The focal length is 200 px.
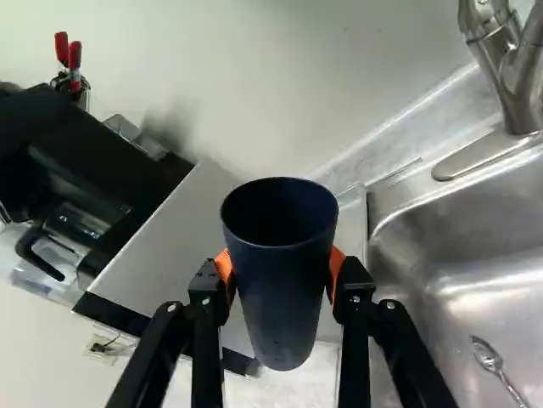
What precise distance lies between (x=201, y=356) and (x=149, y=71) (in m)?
0.586

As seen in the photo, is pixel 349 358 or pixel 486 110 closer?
pixel 349 358

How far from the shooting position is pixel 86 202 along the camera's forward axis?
1.241 feet

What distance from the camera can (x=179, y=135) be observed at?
559 millimetres

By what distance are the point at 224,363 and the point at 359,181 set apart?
0.457 metres

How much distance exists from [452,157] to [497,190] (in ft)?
0.269

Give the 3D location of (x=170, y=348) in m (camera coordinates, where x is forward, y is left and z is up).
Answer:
(0.110, 0.059, -0.074)

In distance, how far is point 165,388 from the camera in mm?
99

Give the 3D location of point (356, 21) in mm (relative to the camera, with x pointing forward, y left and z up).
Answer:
(314, -123, 301)

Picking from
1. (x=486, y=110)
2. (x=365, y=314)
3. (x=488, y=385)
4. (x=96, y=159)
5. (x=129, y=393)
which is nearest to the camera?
(x=129, y=393)

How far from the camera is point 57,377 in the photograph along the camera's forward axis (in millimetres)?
656

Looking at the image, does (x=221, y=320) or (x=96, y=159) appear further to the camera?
(x=96, y=159)

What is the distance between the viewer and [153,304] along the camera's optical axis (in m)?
0.311

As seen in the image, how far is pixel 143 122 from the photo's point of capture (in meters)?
0.559

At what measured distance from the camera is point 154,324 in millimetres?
110

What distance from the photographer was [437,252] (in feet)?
1.267

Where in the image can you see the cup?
(279, 310)

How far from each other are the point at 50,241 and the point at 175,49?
1.615ft
